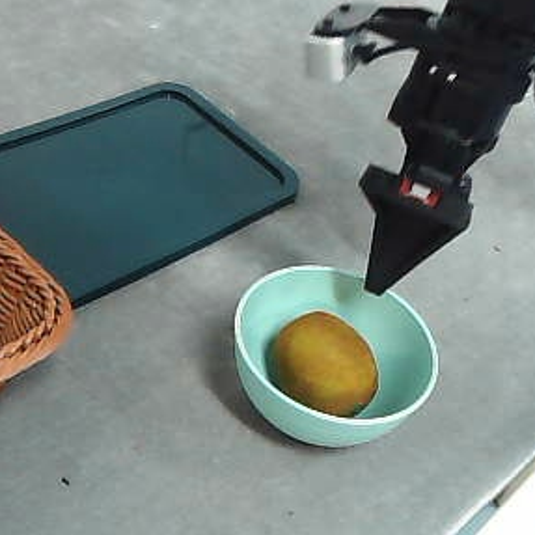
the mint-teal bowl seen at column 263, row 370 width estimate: 11.9 centimetres
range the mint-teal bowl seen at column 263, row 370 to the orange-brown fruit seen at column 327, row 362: 4.7 centimetres
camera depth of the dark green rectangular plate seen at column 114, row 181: 61.4 centimetres
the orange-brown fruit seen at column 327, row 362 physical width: 6.6 centimetres
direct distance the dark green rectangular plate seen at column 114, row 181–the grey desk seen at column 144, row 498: 26.1 centimetres
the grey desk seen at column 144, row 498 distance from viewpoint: 44.7 centimetres
